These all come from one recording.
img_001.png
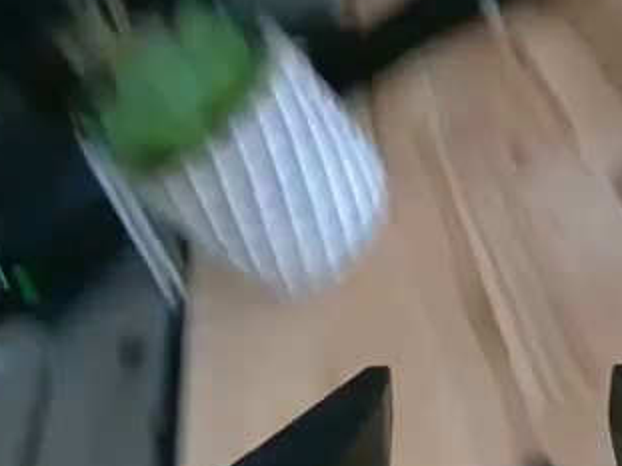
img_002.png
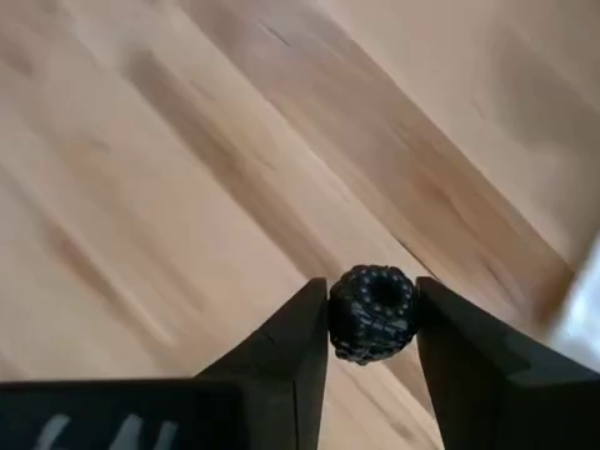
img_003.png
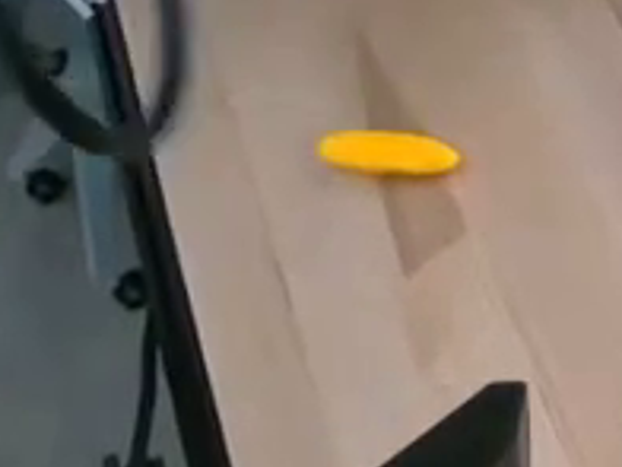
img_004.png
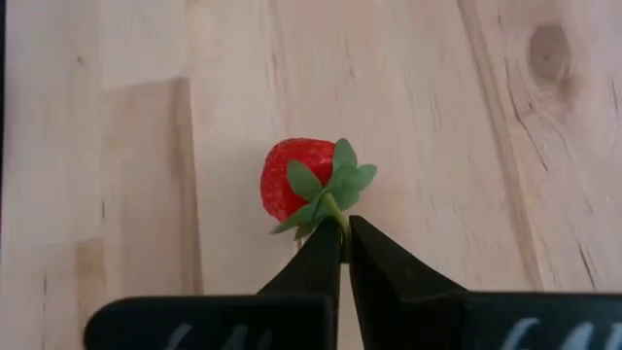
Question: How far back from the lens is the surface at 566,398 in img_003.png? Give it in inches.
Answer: Roughly 12.2 inches.

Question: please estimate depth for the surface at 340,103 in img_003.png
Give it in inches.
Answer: Close to 16.5 inches.

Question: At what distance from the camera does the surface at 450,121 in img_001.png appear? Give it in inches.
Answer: 18.0 inches from the camera.

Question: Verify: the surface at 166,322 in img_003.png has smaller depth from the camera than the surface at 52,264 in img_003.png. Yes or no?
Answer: yes

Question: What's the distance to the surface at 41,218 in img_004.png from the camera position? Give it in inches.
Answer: About 5.5 inches from the camera.

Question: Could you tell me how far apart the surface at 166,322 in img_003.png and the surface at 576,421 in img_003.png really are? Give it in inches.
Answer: About 8.2 inches, straight-line.

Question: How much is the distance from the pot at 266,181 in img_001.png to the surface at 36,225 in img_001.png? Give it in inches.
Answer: Around 16.1 inches, point to point.

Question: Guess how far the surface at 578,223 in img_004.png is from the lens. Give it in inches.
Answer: Estimated at 4.6 inches.

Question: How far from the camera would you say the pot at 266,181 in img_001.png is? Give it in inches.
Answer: That's 15.2 inches.

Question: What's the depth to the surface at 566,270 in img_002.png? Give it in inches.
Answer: About 5.8 inches from the camera.

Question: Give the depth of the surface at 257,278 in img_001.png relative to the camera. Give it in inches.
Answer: That's 17.8 inches.

